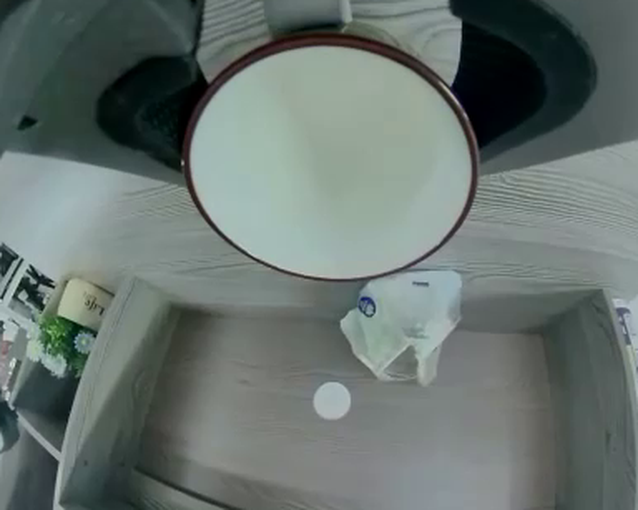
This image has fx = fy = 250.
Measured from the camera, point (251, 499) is 219 millimeters away.
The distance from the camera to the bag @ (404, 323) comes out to 212 millimeters.
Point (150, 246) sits 277 millimeters from the camera.
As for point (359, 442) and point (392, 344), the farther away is point (359, 442).
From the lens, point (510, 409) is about 231 millimeters away.
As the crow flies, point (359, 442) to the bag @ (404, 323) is 175 millimeters.
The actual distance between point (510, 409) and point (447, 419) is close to 90 millimeters.
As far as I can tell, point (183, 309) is 419 millimeters from the camera.
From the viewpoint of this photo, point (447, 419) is 245 millimeters away.
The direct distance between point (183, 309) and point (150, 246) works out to 185 millimeters.
